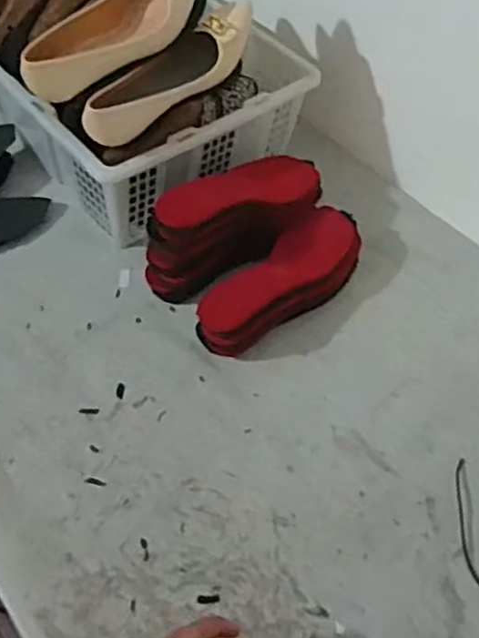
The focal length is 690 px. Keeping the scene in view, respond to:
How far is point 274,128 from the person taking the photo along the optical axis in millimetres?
918

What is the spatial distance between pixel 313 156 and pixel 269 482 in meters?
0.499

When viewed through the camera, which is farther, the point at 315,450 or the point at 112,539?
the point at 315,450

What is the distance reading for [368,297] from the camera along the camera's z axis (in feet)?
2.858

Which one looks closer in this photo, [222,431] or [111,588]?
[111,588]

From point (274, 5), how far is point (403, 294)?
0.557 meters

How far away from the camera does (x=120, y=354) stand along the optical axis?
791mm

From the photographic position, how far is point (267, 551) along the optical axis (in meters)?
0.683

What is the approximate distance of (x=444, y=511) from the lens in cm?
72.3

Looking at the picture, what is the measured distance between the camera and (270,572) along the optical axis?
26.44 inches

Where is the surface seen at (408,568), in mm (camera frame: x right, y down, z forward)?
(155, 225, 691)

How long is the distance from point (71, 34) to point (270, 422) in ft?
1.532

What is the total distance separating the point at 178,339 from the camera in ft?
2.652

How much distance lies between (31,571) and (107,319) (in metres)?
0.277

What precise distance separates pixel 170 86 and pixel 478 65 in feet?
1.339

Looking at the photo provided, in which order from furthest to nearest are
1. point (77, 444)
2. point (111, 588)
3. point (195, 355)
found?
point (195, 355) > point (77, 444) > point (111, 588)

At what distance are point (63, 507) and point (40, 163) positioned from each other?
20.27 inches

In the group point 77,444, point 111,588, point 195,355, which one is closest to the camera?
point 111,588

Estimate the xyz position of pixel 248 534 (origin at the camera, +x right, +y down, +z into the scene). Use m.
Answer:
(0.007, 0.198, 0.692)

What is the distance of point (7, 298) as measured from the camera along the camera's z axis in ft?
2.702

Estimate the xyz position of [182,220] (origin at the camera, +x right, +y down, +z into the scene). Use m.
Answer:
(-0.062, -0.108, 0.743)

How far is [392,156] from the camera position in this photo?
0.959 m

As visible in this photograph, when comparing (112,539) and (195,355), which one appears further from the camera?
(195,355)
